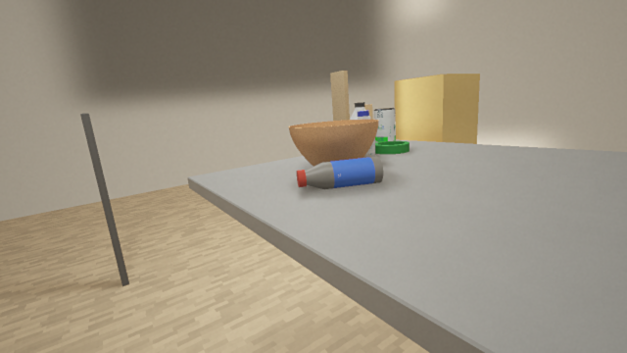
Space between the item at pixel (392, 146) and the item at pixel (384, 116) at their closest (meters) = 0.021
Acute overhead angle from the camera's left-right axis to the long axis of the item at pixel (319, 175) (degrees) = 10
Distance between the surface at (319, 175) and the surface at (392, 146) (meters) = 0.385
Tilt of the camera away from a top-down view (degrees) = 77
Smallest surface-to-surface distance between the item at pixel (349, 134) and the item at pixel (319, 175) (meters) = 0.044
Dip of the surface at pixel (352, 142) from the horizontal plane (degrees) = 67
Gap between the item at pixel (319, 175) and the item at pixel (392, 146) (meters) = 0.281
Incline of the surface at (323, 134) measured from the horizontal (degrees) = 79
